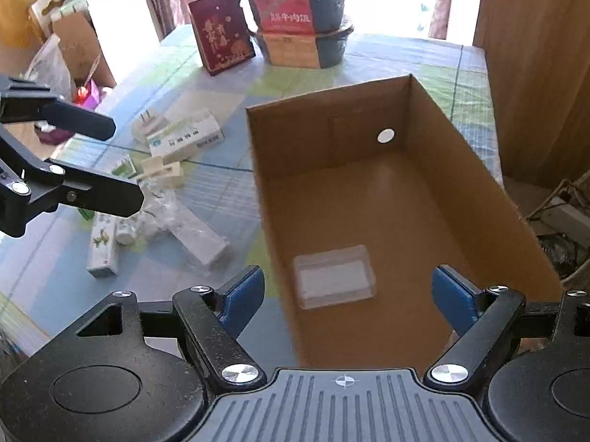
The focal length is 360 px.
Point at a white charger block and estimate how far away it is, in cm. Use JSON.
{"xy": [338, 276], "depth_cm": 39.3}
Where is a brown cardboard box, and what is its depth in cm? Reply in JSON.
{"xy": [418, 198], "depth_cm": 46.7}
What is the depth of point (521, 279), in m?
0.298
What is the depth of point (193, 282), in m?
0.397
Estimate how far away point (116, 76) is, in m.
1.200
